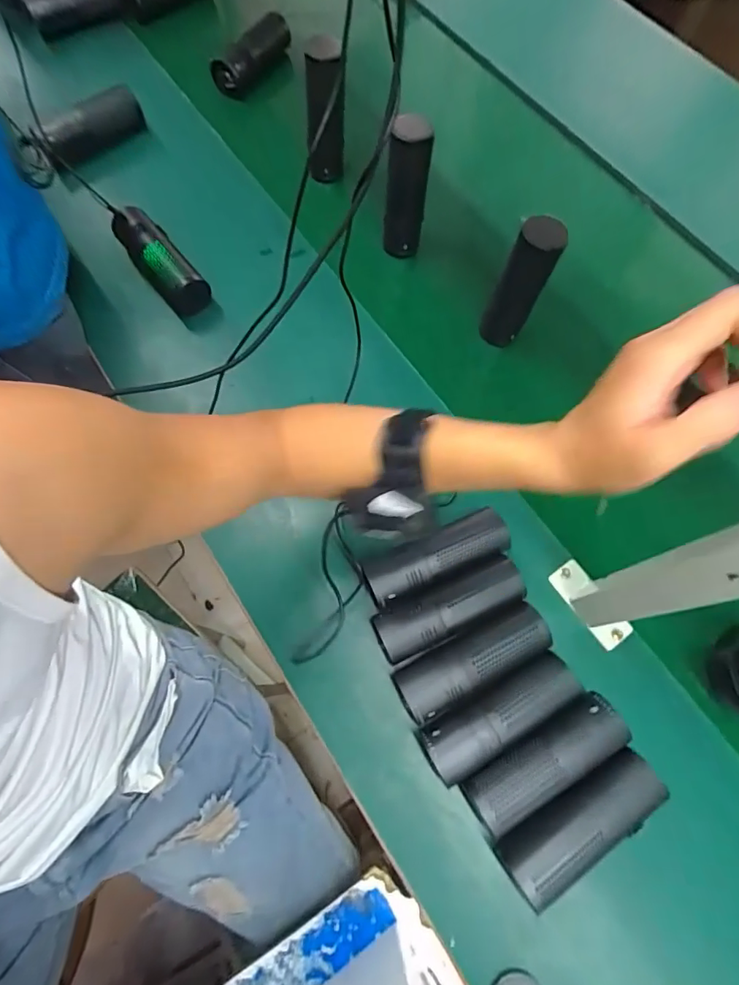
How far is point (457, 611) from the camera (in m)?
0.50
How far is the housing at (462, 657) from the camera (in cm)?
50.6
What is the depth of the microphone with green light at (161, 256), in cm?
67.7
